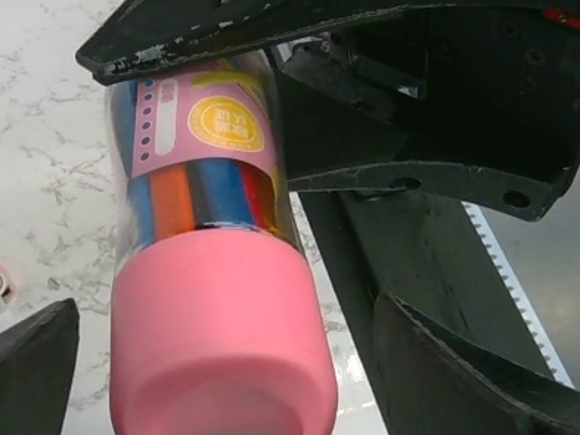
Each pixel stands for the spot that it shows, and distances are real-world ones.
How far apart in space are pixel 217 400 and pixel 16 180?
0.467m

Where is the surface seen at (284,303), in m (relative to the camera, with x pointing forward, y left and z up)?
(0.105, 0.001, -0.015)

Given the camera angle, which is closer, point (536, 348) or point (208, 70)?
point (208, 70)

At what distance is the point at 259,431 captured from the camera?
0.331 ft

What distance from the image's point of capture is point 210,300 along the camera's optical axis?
0.325 ft

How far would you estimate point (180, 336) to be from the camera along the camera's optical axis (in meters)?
0.095

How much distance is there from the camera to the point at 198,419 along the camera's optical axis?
9.8 centimetres

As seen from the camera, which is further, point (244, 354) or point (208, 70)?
point (208, 70)

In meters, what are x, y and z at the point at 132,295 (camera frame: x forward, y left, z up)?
(0.106, 0.030, -0.015)

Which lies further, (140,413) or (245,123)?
(245,123)

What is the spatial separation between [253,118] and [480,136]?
0.079m

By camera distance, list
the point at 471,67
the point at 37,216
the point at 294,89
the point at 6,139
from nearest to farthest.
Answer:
1. the point at 471,67
2. the point at 294,89
3. the point at 37,216
4. the point at 6,139

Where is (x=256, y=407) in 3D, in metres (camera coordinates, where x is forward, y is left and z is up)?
(0.099, 0.006, -0.033)

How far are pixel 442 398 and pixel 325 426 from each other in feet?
0.072

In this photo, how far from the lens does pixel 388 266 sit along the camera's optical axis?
20.49 inches

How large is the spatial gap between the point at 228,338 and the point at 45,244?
0.425 m

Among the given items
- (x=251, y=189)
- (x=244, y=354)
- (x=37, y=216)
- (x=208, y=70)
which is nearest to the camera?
(x=244, y=354)

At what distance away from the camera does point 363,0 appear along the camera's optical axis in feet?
0.436

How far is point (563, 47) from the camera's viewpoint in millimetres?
151

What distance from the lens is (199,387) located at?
0.310 ft

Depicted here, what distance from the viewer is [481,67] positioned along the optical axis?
171 millimetres

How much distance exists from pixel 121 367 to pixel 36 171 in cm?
45.9

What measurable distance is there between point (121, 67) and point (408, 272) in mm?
416
